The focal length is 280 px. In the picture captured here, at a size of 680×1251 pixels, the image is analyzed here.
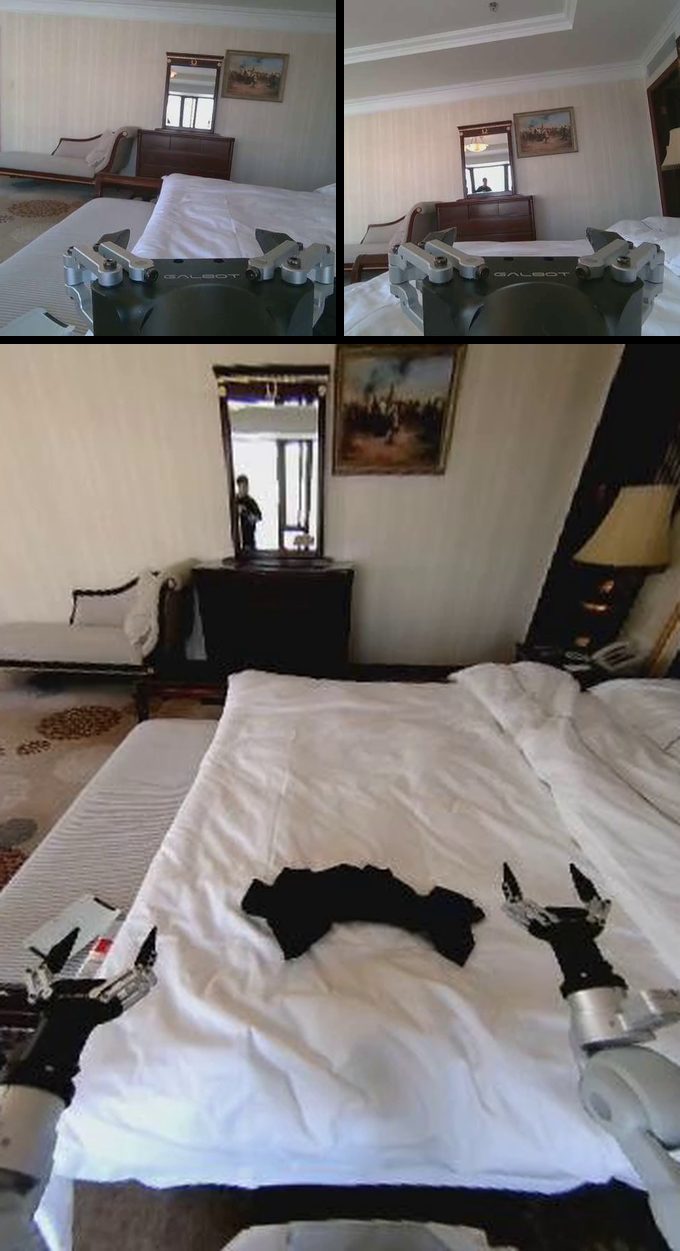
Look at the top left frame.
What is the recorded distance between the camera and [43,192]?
11.174 feet

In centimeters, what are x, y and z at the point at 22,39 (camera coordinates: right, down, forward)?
(-196.2, -174.8, 380.3)

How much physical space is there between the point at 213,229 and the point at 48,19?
155.30 inches

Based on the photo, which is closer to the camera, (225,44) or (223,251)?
(223,251)

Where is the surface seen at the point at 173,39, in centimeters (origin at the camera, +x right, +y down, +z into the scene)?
(7.0, -169.0, 361.8)

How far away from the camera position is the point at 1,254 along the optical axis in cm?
187.3

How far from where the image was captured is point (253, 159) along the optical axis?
3.723 metres

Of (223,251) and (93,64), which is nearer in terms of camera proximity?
(223,251)

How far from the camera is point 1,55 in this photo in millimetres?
3860

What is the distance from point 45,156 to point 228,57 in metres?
2.712

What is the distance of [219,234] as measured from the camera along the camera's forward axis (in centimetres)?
89.9

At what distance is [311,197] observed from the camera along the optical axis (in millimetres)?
1621

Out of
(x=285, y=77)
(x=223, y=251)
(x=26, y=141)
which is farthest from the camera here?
(x=26, y=141)

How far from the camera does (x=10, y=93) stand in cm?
392.7

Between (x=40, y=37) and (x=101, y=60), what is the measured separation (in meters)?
0.890

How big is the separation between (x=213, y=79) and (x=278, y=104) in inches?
36.65

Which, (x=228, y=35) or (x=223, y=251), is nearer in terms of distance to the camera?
(x=223, y=251)

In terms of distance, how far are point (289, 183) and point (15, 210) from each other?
331.0cm

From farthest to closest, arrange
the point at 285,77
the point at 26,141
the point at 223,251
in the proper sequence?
the point at 26,141 → the point at 285,77 → the point at 223,251

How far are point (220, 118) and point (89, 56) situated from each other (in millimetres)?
1941

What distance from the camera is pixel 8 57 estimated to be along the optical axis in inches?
151.75

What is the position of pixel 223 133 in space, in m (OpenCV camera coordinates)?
(0.754, -0.469, 3.719)

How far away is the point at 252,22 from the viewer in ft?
11.431
